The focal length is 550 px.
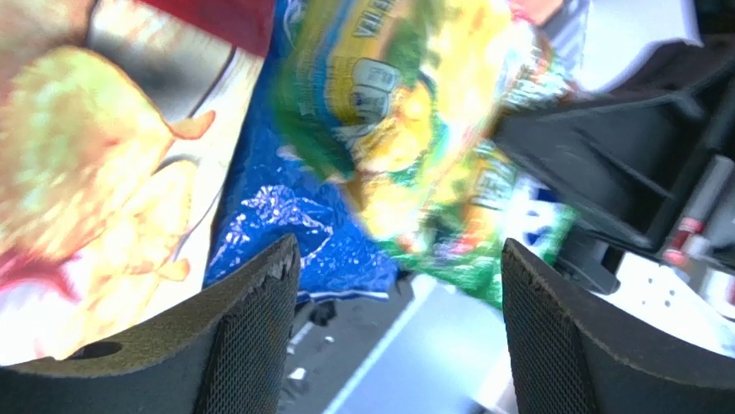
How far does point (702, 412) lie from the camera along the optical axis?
1.88 inches

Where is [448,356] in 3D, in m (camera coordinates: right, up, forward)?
(0.095, -0.174, 0.638)

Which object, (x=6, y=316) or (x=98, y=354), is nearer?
(x=98, y=354)

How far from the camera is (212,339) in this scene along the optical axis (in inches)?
3.27

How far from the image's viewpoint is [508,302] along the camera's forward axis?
0.132m

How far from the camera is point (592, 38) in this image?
2.109 feet

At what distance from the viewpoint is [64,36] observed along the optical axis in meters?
0.139

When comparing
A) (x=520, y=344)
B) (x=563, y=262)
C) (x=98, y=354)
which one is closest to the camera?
(x=98, y=354)

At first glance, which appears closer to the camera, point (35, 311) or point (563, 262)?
point (35, 311)

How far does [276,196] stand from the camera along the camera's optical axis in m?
0.261

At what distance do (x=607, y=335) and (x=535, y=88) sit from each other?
0.141 metres

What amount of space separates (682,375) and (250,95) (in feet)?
0.645

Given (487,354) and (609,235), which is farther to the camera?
(487,354)

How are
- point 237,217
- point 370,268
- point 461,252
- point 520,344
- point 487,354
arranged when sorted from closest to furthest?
point 520,344 → point 461,252 → point 237,217 → point 370,268 → point 487,354

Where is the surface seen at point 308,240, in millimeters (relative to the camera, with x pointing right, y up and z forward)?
(-30, -17, 283)

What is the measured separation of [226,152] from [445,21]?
0.351 feet

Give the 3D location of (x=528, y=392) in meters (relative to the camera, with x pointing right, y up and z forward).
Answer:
(0.033, -0.038, 0.111)

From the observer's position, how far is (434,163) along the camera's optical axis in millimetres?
195

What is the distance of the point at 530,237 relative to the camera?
220 millimetres

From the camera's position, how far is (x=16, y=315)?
0.165m

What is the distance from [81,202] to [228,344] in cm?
10.8

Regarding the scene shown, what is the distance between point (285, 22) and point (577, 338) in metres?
0.205

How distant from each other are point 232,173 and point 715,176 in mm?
204
